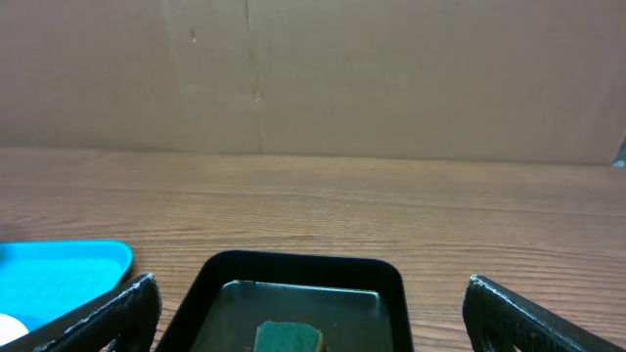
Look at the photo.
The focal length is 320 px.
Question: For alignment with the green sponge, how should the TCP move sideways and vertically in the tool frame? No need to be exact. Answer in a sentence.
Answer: To face the green sponge head-on, the hand should translate 2 centimeters left and 15 centimeters down.

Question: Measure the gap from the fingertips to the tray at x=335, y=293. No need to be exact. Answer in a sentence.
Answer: The tray at x=335, y=293 sits 24 centimeters from the gripper's fingertips.

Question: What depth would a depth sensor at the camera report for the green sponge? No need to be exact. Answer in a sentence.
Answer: Along the camera's viewing axis, the green sponge is 25 centimeters out.

